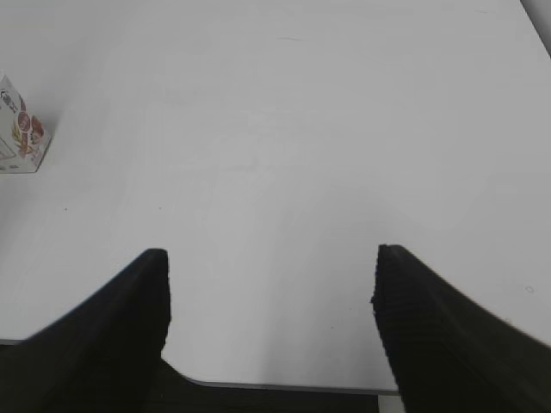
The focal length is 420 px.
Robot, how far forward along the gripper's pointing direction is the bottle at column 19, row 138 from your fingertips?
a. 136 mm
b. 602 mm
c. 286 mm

c. 286 mm

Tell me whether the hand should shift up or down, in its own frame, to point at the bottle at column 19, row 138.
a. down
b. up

a. down

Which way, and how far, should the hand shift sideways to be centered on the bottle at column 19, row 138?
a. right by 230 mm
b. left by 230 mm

b. left by 230 mm

